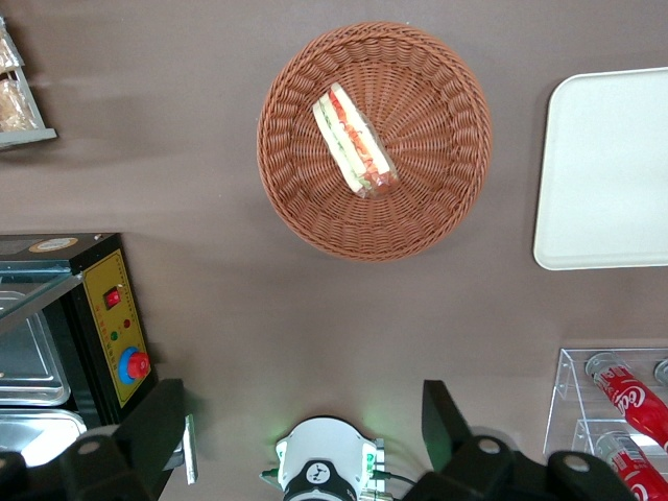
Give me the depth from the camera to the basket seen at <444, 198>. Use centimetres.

Roughly 55 cm.

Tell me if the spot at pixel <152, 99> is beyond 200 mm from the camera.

Yes

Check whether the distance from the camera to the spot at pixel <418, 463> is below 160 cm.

Yes

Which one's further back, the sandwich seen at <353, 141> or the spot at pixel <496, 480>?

The sandwich seen at <353, 141> is farther.

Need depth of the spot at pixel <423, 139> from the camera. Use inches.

The camera is 21 in from the spot at pixel <423, 139>.

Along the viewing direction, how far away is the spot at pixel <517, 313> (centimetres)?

64 cm.

